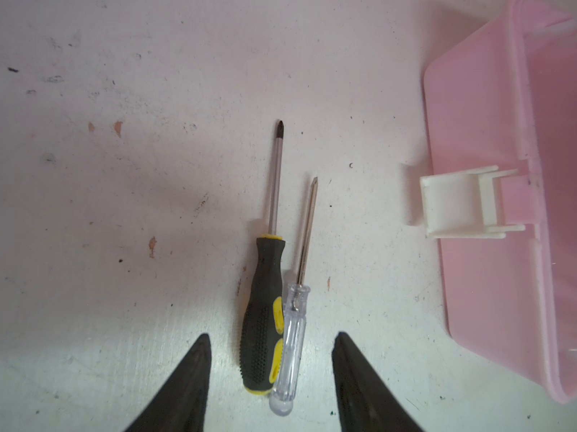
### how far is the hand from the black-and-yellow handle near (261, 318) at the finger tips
4.4 cm

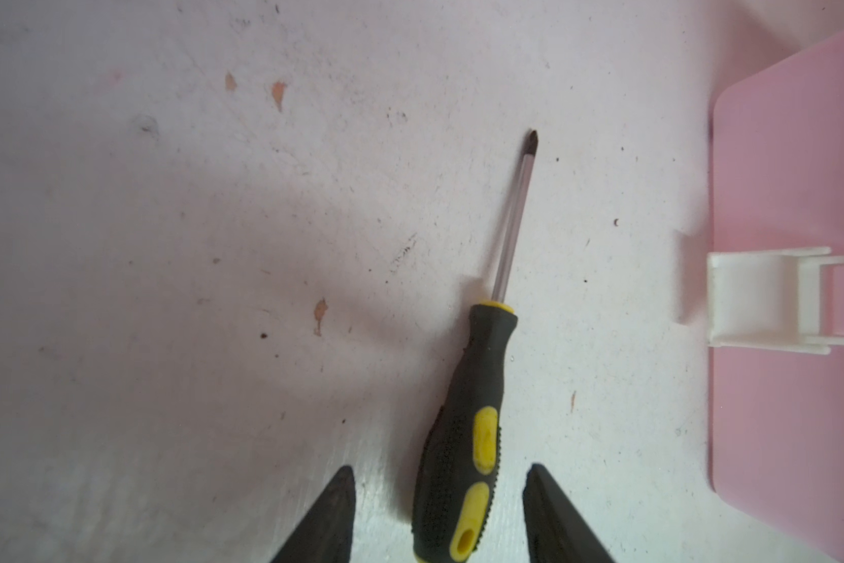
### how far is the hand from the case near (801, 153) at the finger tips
23.9 cm

